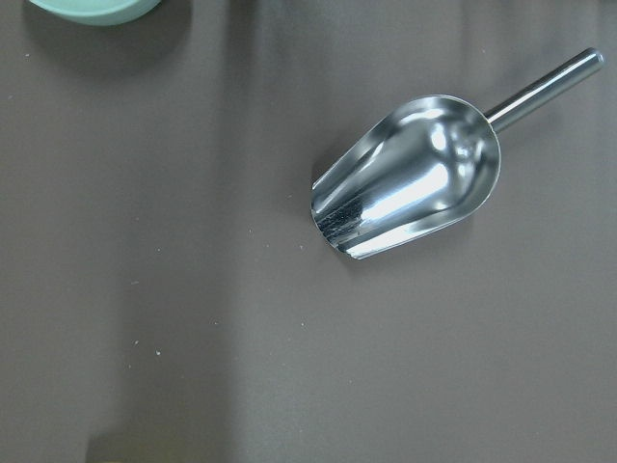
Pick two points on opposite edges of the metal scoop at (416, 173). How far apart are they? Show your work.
Actual size ≈ 21.9 cm
Edge pixels: (327, 240), (562, 64)
Size in pixels = sqrt((562 - 327)^2 + (240 - 64)^2) = 294 px
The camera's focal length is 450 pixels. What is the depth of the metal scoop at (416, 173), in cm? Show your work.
Distance = focal length * actual size / size in pixels = 450 * 21.9 / 294 = 33.5 cm
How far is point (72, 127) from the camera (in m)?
0.36
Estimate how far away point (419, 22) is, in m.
0.37
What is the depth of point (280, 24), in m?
0.36
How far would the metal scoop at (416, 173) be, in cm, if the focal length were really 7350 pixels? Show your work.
Distance = focal length * actual size / size in pixels = 7350 * 21.9 / 294 = 547.5 cm
